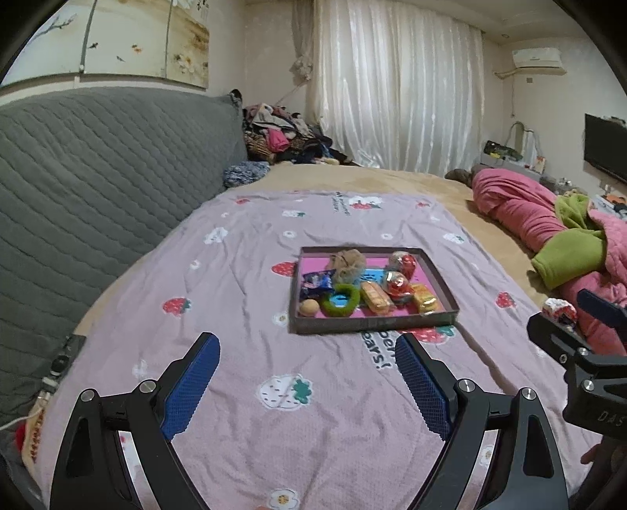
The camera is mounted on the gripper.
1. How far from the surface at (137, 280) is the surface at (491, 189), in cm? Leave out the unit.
128.0
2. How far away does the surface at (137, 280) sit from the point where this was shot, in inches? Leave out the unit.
18.6
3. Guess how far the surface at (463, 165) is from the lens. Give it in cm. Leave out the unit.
248.7
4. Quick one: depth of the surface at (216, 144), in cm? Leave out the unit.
113.9
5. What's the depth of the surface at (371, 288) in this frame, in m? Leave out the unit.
0.444
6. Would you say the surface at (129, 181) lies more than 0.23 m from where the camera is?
Yes
